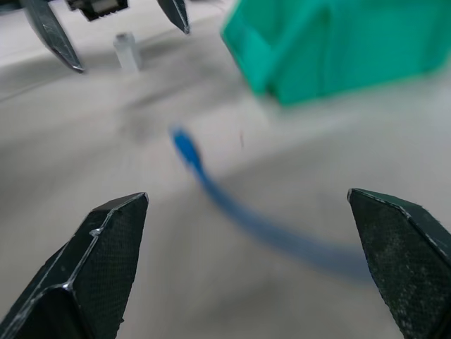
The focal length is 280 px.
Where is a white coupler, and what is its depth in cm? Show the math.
Pixel: (127, 51)
Edge pixels: (121, 32), (132, 72)
Apparent size = √((132 − 121)² + (72 − 32)²) = 41 px
Physical size ≈ 3.9 cm
Depth = focal length × physical size ÷ apparent size = 280 × 3.9 ÷ 41 = 26.6 cm
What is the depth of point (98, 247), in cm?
6.5
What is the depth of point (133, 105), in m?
0.237
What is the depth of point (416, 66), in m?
0.203
